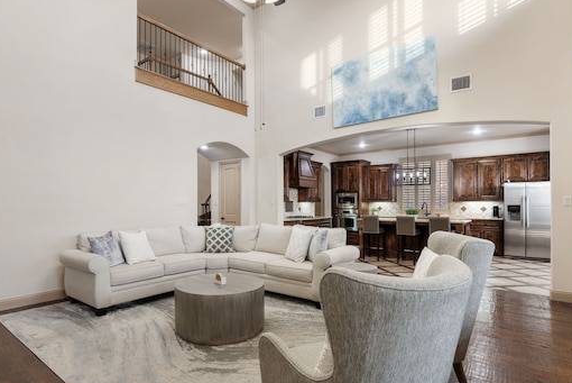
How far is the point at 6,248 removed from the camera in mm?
3610

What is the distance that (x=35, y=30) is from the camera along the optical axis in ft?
13.0

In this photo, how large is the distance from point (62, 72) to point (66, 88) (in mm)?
202

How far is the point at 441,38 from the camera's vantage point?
5241 mm

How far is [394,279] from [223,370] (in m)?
1.84

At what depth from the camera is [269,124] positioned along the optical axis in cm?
726

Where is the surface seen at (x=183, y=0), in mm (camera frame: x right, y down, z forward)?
(-2265, -4160, 7205)

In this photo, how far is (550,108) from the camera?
4.50 metres

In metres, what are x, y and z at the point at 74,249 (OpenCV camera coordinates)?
(-2.66, 0.73, 3.95)

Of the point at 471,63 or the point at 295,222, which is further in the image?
the point at 295,222

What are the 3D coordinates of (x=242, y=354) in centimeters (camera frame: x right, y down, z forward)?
(-35, 131, 262)

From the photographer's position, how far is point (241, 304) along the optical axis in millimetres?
2877

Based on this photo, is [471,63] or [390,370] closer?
[390,370]

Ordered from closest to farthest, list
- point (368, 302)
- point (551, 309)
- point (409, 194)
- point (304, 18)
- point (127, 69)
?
point (368, 302)
point (551, 309)
point (127, 69)
point (304, 18)
point (409, 194)

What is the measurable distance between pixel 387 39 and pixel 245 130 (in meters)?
3.17

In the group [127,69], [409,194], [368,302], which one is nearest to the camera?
[368,302]

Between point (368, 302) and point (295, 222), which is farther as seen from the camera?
point (295, 222)

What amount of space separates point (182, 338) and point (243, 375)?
0.87 m

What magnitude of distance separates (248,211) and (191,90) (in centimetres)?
278

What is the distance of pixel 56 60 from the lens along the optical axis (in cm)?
414

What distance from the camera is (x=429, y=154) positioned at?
9.24m

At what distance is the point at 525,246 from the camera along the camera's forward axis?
7585mm

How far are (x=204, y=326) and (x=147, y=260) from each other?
1.80 meters
